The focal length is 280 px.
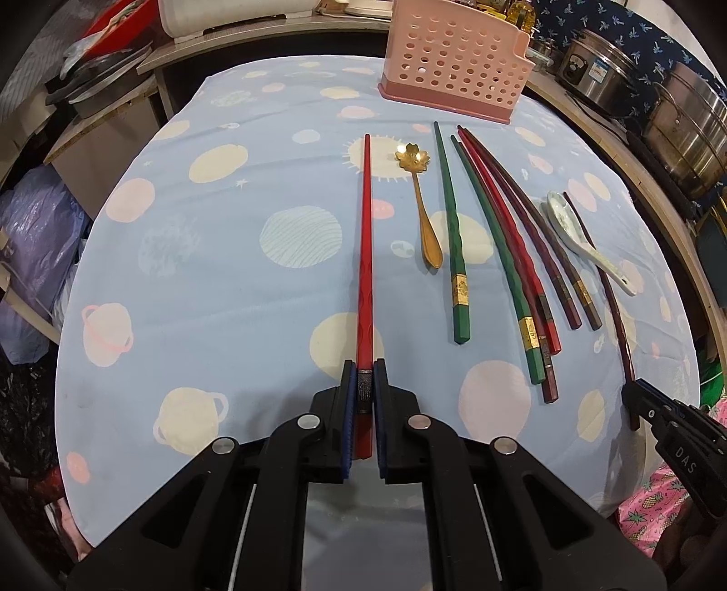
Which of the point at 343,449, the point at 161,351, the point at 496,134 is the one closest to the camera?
the point at 343,449

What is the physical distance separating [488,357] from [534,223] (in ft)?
0.44

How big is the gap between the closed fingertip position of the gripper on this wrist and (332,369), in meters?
0.01

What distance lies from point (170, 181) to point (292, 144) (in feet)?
0.36

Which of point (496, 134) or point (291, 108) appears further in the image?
point (496, 134)

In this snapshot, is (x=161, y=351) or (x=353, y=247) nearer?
(x=161, y=351)

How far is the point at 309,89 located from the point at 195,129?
0.15 metres

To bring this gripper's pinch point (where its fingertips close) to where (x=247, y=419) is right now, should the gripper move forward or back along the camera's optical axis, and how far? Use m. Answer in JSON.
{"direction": "back", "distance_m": 0.019}

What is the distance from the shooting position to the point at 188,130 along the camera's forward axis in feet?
0.70

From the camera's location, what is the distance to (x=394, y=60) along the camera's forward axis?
233mm

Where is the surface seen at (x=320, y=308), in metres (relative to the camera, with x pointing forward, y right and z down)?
(0.142, -0.022, 0.007)

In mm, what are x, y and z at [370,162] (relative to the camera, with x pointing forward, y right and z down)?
(200, 5, -102)

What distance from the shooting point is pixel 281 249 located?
6.12 inches

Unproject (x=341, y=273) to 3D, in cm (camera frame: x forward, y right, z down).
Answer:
(15.2, -1.2, -1.2)

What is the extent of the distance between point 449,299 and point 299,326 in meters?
0.08

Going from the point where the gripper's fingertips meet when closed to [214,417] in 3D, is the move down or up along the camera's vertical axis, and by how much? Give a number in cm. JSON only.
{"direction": "down", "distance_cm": 2.3}

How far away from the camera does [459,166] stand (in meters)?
0.22

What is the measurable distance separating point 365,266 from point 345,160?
10.3 centimetres

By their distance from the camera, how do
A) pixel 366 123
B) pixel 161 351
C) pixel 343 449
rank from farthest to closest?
1. pixel 366 123
2. pixel 161 351
3. pixel 343 449

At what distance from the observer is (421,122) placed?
25.1 cm

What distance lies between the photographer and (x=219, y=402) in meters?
0.11

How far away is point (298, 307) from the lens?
0.14 meters

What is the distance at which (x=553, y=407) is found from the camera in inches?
4.99

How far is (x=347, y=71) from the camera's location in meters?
0.32

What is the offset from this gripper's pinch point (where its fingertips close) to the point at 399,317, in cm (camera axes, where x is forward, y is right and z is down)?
(1.4, 1.9, -2.3)

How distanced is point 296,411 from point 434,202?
0.16 m
